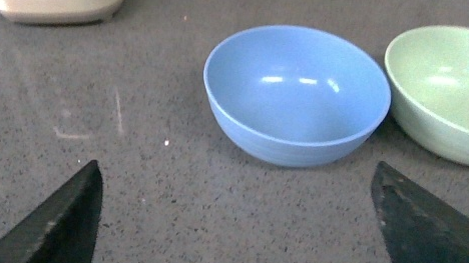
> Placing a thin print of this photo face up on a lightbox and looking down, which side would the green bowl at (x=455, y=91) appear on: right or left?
Right.
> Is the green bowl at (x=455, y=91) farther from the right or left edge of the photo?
Left.
